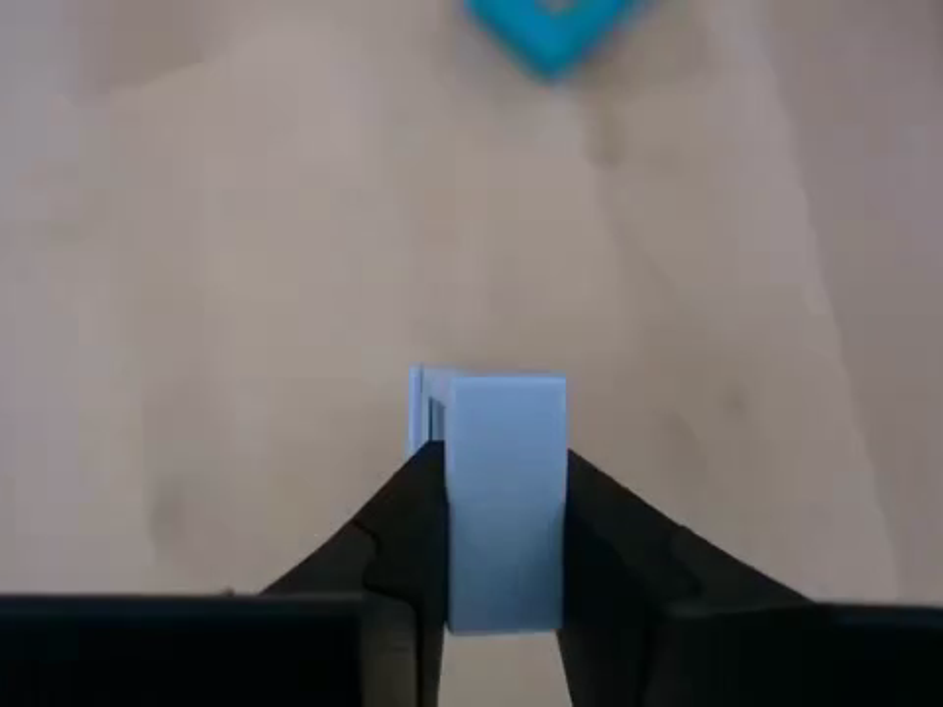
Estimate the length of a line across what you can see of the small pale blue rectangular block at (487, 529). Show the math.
Real span ~ 3.3 cm
Edge pixels: (487, 374), (487, 633)
Span in the image = 633 - 374 = 259 px
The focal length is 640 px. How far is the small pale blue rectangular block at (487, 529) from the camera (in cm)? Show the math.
Distance from the camera = focal length * real span / span in the image = 640 * 3.3 / 259 = 8.2 cm
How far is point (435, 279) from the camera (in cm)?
17.1
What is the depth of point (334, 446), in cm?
17.4
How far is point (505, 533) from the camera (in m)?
0.081
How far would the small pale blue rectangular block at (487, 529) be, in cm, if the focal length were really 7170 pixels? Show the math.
Distance from the camera = focal length * real span / span in the image = 7170 * 3.3 / 259 = 91.4 cm
